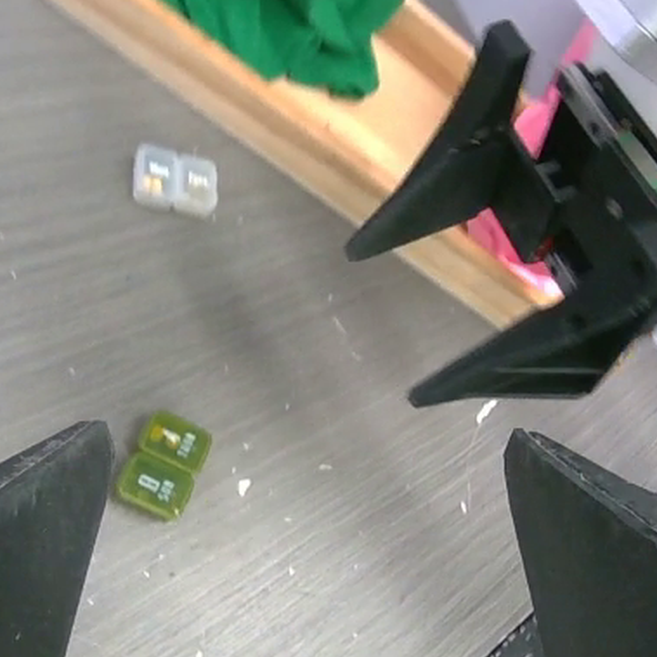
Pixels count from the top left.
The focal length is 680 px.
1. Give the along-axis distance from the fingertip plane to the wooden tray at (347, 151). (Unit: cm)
About 38 centimeters, forward only.
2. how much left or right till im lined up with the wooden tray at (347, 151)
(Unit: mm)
For the wooden tray at (347, 151): 25 millimeters right.
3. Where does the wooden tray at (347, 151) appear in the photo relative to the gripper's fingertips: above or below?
The wooden tray at (347, 151) appears above the gripper's fingertips in the photo.
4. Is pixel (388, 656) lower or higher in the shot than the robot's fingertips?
Pixel (388, 656) is lower in the shot.
